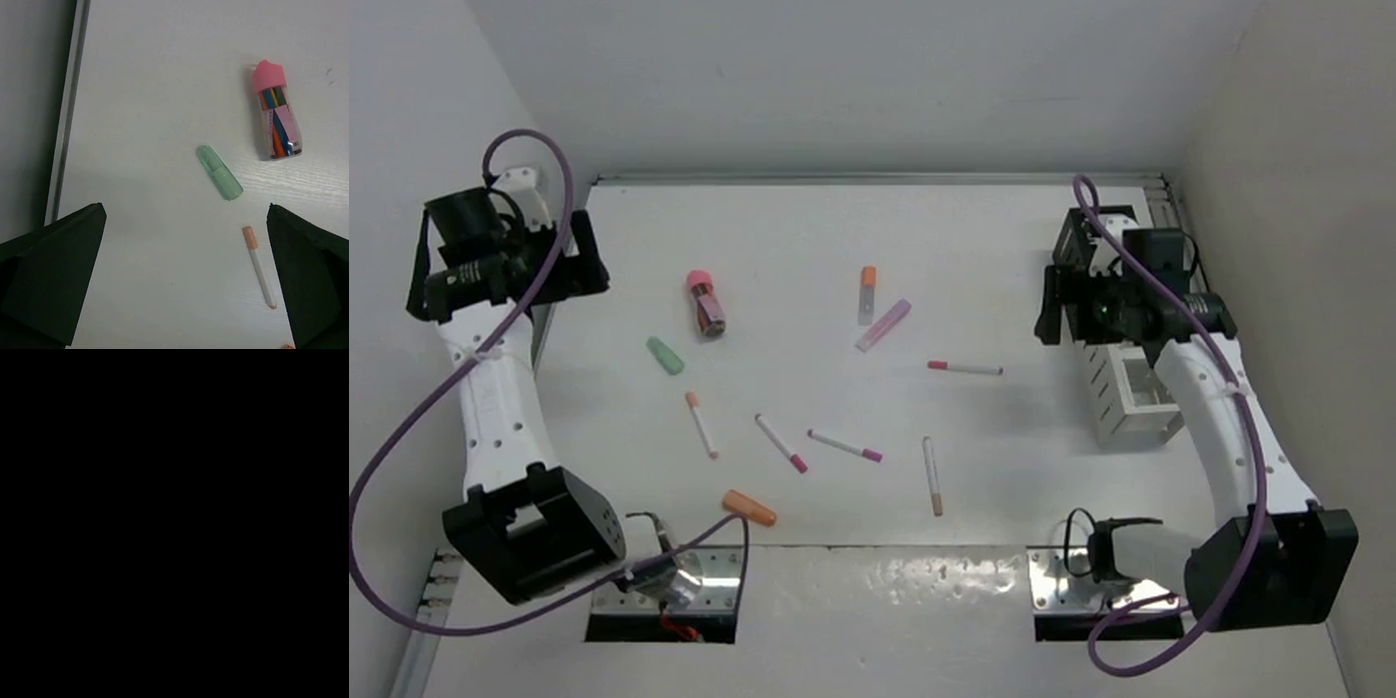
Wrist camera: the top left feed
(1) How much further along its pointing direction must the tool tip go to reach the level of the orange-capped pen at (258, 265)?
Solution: roughly 79 mm
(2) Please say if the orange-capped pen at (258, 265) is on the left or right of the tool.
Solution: right
